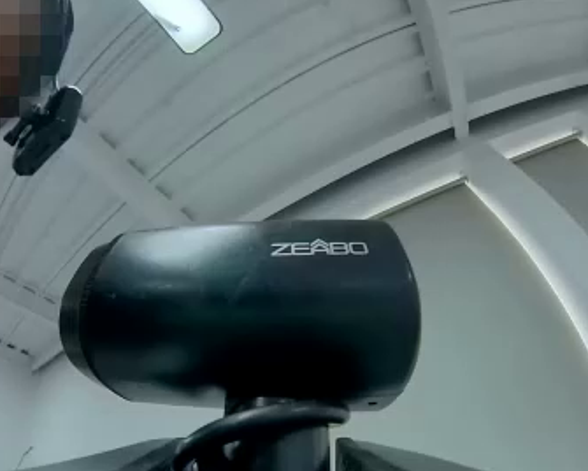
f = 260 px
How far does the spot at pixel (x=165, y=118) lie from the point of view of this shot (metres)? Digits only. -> 1.44
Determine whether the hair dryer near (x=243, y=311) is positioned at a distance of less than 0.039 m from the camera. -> Nope.
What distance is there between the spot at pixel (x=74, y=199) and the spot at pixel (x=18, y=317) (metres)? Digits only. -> 2.20
